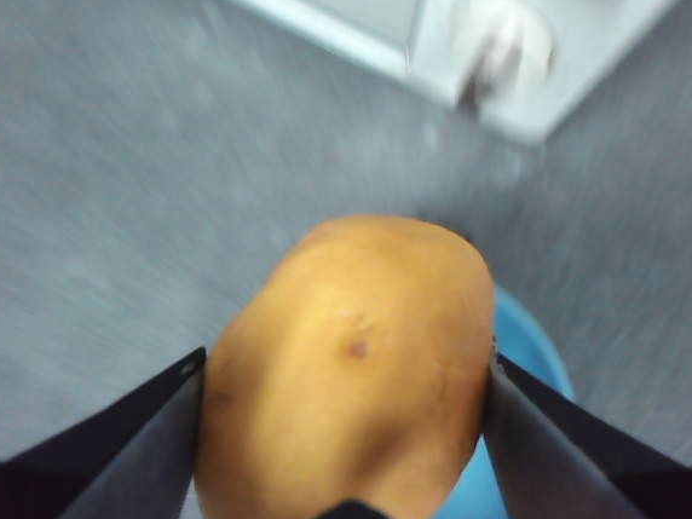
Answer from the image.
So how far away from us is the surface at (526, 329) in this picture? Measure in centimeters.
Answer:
It's 19.3 cm away.
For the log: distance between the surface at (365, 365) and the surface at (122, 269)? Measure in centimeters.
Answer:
That's roughly 19.4 cm.
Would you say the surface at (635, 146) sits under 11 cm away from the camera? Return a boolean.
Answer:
false
